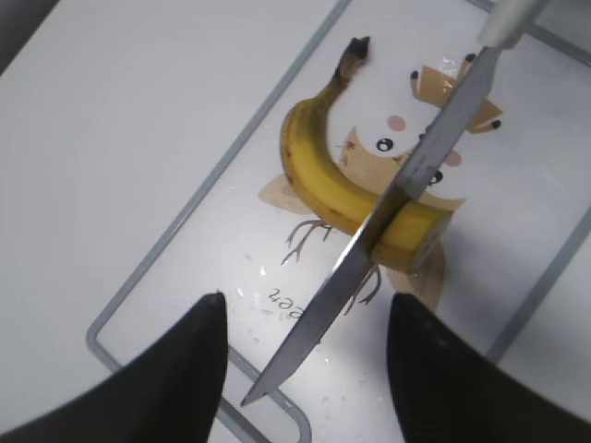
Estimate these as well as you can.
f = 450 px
<question>How far does the arm still need to advance before the fingertips are even with the banana at (346, 189) in cm?</question>
<answer>The banana at (346, 189): 16.7 cm.</answer>
<question>is the banana at (346, 189) more right than the gripper fingers
(yes/no)</question>
<answer>Yes</answer>
